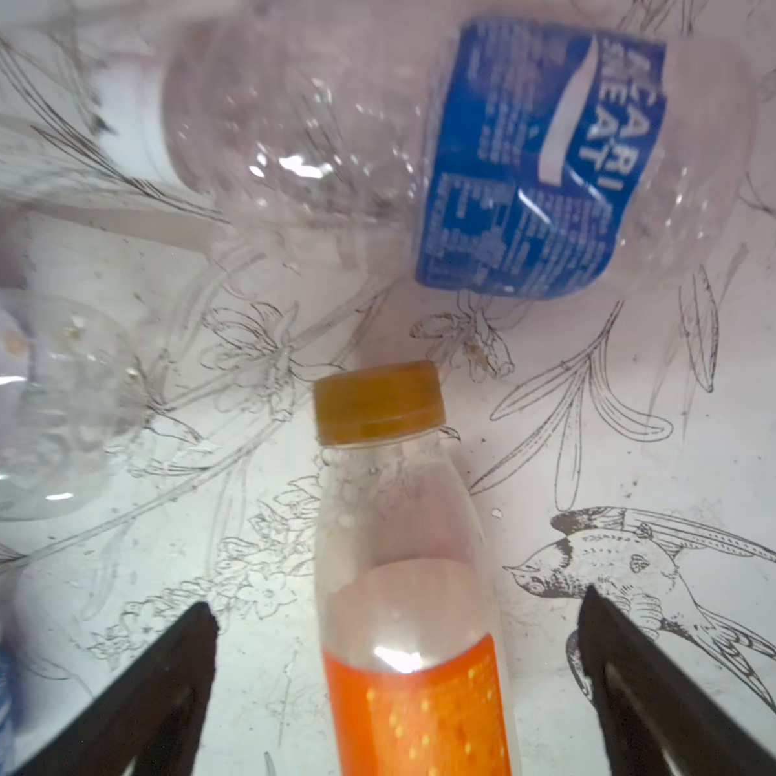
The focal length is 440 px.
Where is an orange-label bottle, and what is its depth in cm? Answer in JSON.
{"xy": [420, 723], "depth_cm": 12.0}
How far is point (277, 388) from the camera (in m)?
0.164
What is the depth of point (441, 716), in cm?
12.0
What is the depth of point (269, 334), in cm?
16.1
